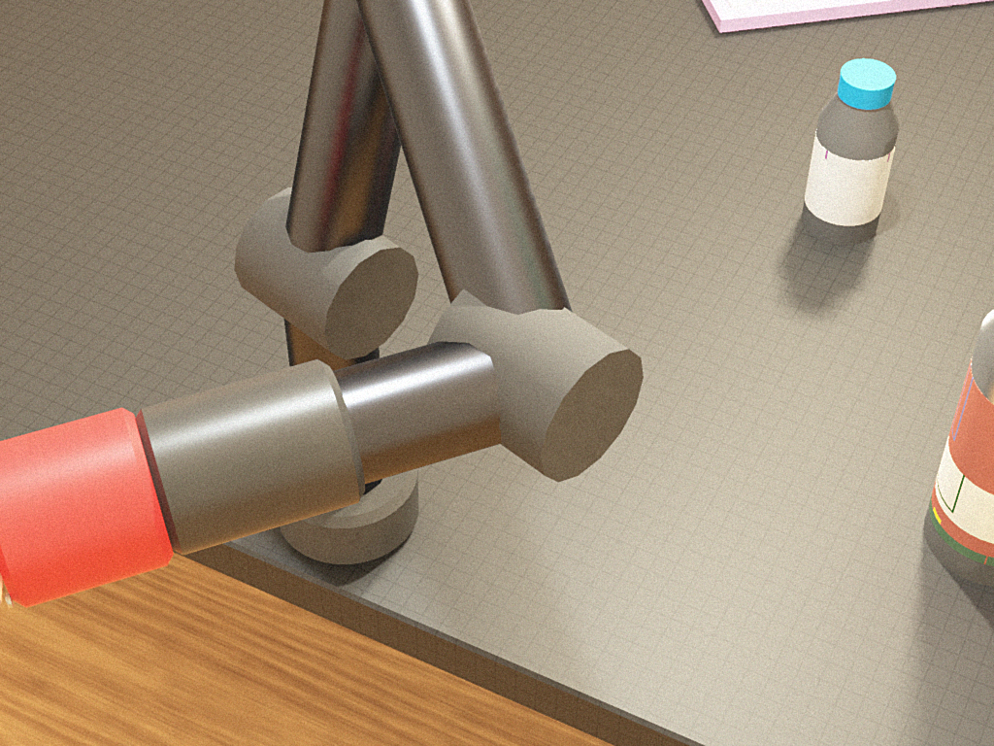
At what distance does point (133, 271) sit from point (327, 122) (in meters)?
0.333

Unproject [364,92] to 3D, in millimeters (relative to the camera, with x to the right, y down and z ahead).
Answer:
(-52, -110, 641)

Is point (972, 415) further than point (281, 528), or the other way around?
point (281, 528)

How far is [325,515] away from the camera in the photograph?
77.5cm

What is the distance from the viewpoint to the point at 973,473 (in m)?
0.751

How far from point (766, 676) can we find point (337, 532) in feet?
0.691

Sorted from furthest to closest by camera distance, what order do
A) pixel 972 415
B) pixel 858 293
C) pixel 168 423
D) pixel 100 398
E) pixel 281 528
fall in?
pixel 858 293, pixel 100 398, pixel 281 528, pixel 972 415, pixel 168 423

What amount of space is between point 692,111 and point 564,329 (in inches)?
20.83

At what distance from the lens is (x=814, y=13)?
3.702 feet

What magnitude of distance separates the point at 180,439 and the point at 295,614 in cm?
101.8

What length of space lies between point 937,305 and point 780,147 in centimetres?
16.3

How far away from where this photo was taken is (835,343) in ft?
2.984

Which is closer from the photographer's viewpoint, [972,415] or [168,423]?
[168,423]

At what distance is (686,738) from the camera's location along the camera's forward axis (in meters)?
0.730

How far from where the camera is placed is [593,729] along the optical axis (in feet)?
2.490

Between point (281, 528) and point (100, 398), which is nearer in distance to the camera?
point (281, 528)

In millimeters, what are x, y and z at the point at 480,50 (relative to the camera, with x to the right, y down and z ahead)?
(-6, -119, 605)

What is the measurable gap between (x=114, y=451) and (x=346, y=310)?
6.59 inches

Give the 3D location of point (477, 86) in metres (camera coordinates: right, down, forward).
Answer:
(-0.007, -0.104, 0.595)

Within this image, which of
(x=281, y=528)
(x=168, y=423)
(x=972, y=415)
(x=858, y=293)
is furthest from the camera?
(x=858, y=293)

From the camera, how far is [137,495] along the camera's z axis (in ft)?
1.743

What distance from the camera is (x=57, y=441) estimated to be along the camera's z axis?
53.8cm

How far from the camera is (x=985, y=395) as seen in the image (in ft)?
2.371
